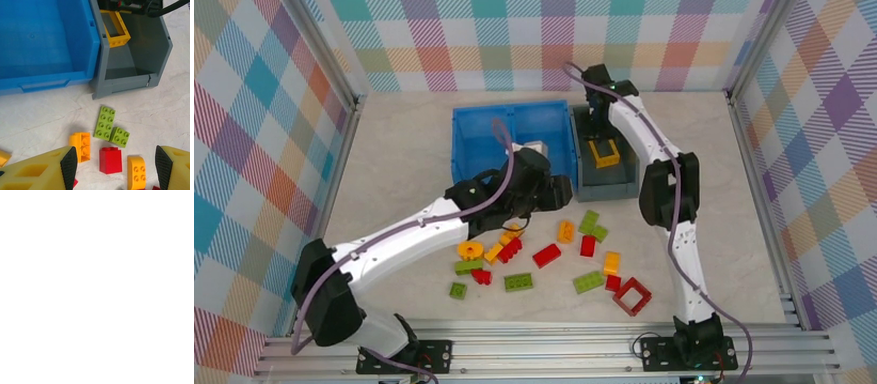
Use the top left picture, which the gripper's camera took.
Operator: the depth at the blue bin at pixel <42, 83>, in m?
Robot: It's about 0.233 meters away.
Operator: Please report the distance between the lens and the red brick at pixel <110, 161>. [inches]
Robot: About 10.7 inches.
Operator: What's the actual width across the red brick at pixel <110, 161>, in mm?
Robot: That'd be about 41 millimeters.
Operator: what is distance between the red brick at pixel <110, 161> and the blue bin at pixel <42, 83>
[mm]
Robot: I get 172 millimeters.
